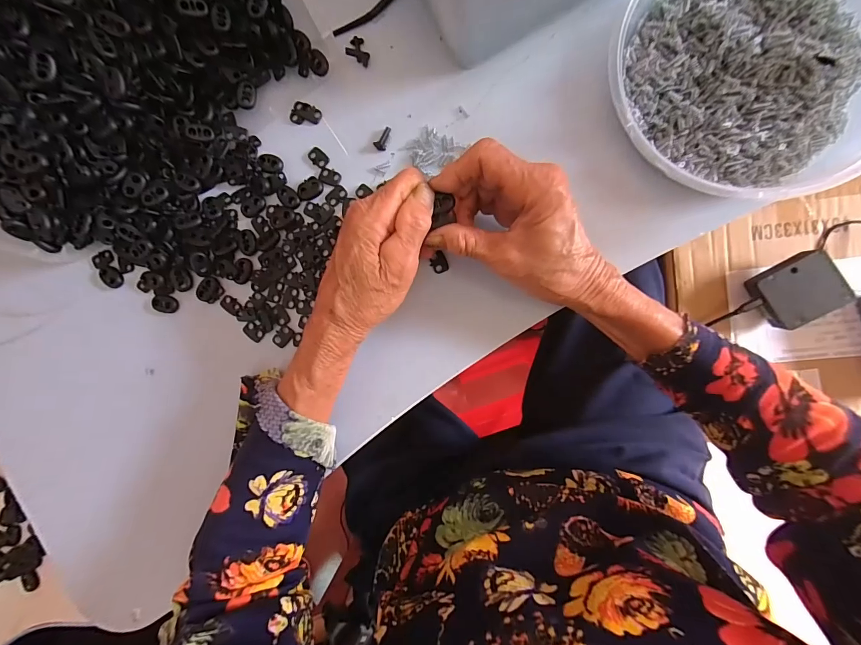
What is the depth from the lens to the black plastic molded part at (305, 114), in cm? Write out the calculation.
Opposite edges: (289, 114), (322, 114)
Physical size across the view: about 2.7 cm
Size in pixels = 322 - 289 = 33 px
Focal length: about 370 px
Depth = focal length * physical size / size in pixels = 370 * 2.7 / 33 = 30.3 cm
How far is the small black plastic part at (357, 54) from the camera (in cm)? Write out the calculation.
Opposite edges: (345, 47), (368, 64)
Physical size across the view: about 2.4 cm
Size in pixels = sqrt((368 - 345)^2 + (64 - 47)^2) = 29 px
Depth = focal length * physical size / size in pixels = 370 * 2.4 / 29 = 30.6 cm
